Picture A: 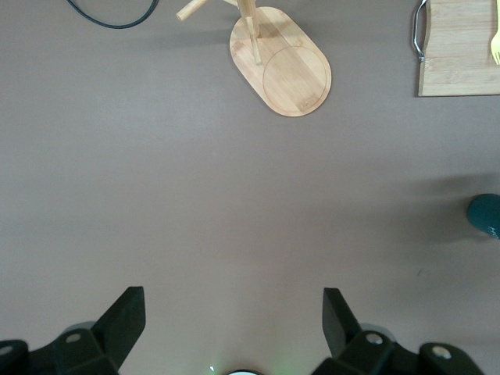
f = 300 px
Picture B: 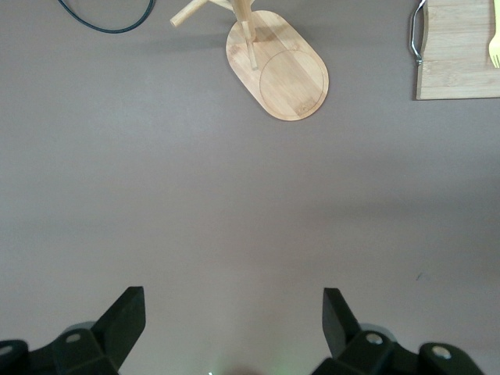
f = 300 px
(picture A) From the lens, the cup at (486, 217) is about 0.553m away.
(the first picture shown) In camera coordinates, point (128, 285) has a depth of 0.688m.
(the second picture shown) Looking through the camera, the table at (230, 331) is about 0.684m away.
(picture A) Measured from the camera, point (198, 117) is 0.606m away.
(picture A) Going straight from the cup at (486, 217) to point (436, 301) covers 0.213m.
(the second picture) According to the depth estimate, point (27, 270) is 0.686m from the camera.
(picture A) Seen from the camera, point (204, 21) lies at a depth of 0.570m.
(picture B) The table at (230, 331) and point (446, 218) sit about 0.522m from each other.
